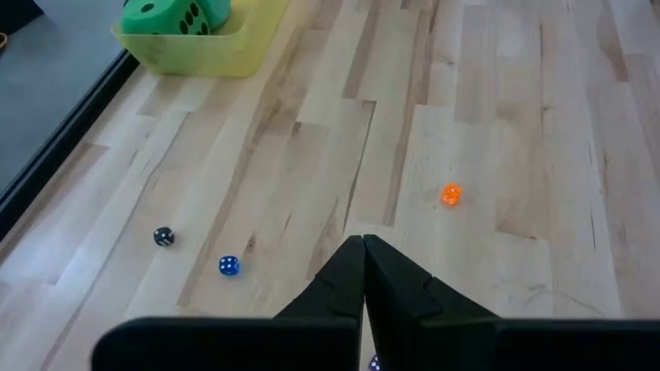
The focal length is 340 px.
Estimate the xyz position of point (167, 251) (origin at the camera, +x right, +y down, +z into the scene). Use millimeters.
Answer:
(-160, 61, 322)

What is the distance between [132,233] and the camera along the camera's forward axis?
0.339 meters

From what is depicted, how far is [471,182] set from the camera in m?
0.318

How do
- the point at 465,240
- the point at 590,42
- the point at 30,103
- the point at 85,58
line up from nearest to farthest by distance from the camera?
the point at 465,240
the point at 590,42
the point at 30,103
the point at 85,58

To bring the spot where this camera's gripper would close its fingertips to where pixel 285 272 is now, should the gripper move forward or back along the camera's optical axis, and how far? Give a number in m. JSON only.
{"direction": "forward", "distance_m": 0.187}

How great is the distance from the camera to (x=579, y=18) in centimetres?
41.7

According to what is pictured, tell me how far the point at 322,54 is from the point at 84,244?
13.94 inches

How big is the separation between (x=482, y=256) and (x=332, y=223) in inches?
5.25

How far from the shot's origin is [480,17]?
0.444 m

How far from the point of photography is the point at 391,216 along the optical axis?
311mm

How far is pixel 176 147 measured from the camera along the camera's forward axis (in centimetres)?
39.2

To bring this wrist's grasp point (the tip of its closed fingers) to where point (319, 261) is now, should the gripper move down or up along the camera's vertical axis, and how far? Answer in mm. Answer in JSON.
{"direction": "down", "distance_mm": 46}

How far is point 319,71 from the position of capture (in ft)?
1.402

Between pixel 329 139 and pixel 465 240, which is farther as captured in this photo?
pixel 329 139

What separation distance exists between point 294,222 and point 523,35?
0.368m

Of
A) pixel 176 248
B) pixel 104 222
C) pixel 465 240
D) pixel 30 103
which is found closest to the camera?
pixel 465 240

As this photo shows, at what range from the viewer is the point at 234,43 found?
16.07 inches

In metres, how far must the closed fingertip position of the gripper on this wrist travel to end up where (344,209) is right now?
0.212

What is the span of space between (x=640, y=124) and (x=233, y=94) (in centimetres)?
44.7

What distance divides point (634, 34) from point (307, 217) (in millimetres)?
440

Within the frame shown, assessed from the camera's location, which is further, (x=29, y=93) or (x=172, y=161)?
(x=29, y=93)

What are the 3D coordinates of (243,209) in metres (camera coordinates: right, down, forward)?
(-0.089, 0.021, 0.336)

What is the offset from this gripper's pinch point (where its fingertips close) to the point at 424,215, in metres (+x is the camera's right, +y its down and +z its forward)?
(0.074, 0.006, 0.198)

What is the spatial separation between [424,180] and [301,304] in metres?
0.282

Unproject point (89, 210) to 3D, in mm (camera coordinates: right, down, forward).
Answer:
(-265, 24, 360)

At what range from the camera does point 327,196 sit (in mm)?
331

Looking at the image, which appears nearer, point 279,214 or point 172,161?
point 279,214
